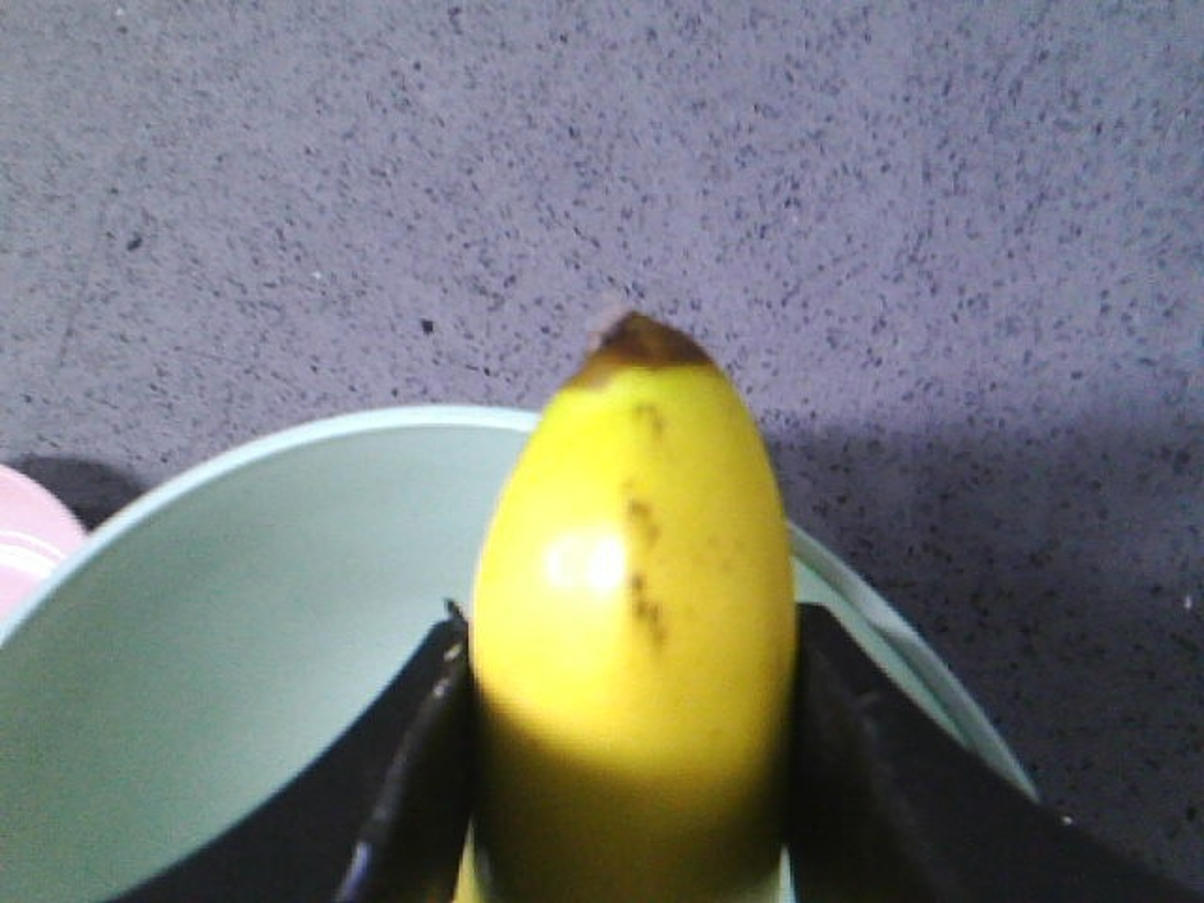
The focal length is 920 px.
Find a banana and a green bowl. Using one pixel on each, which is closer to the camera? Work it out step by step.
Banana: at (633, 621), depth ~ 8.7 cm
Green bowl: at (232, 619), depth ~ 18.2 cm
Comparison: 8.7 < 18.2
Closer: banana
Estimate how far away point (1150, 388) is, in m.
0.213
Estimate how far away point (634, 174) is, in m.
0.281
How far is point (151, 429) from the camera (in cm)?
30.3
